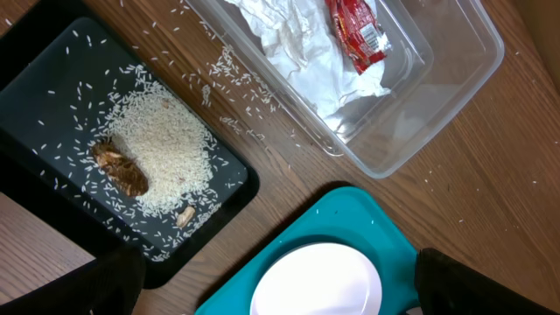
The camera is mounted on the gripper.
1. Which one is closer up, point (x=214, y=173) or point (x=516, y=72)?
point (x=214, y=173)
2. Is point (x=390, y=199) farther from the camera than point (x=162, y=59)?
Yes.
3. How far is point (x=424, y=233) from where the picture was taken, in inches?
16.6
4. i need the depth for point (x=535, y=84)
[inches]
16.2
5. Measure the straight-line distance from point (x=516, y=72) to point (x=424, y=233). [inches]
10.4
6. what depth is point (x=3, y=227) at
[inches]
12.0
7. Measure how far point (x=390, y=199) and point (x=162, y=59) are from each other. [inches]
13.4
